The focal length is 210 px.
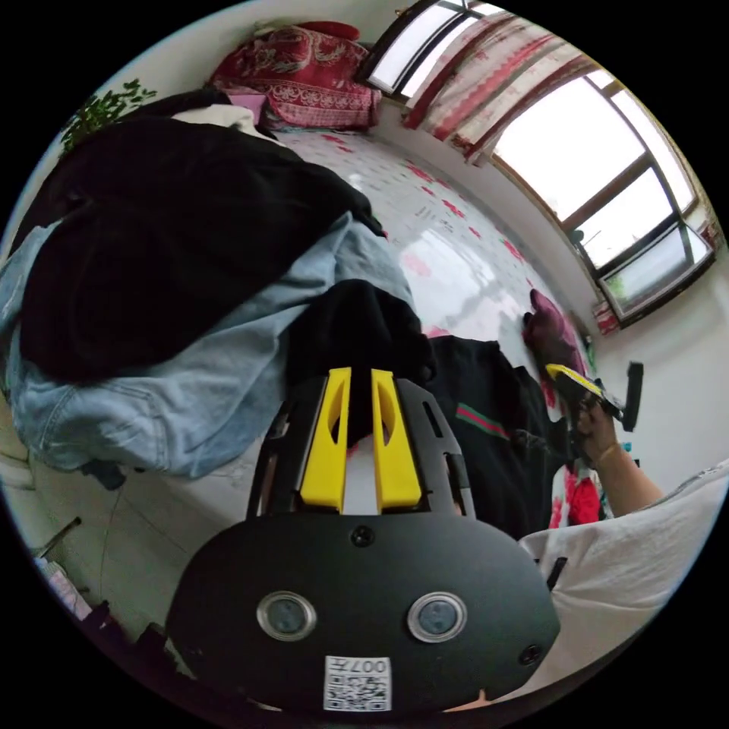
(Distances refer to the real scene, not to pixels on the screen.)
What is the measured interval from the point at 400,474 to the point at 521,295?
3.363ft

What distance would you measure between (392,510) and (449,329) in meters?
0.42

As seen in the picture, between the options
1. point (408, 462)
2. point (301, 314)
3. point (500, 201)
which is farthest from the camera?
point (500, 201)

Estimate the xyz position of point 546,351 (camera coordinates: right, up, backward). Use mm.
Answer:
(578, 63, -551)

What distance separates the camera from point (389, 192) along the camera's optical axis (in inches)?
24.52

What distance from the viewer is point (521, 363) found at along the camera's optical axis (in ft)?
1.74

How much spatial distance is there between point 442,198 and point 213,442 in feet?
4.25

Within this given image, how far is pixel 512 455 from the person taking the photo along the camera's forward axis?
1.200ft

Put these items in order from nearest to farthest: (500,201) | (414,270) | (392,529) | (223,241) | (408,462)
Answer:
1. (392,529)
2. (408,462)
3. (223,241)
4. (414,270)
5. (500,201)

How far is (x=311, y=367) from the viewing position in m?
0.21

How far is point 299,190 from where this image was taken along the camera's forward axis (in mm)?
179

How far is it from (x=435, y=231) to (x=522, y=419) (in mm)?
629

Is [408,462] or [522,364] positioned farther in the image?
[522,364]

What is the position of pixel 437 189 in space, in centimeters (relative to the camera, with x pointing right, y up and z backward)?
(38.8, 101.8, -90.6)

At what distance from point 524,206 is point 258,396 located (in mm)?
1991

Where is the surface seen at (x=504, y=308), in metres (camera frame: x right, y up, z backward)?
(0.452, 0.208, -0.611)

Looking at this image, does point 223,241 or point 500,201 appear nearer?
point 223,241

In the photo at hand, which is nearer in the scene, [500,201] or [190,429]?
[190,429]

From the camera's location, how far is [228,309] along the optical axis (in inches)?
6.97

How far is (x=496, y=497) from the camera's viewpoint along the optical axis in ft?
0.97

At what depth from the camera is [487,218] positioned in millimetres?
1120

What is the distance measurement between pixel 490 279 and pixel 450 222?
0.32 m

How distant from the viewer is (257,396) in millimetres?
207
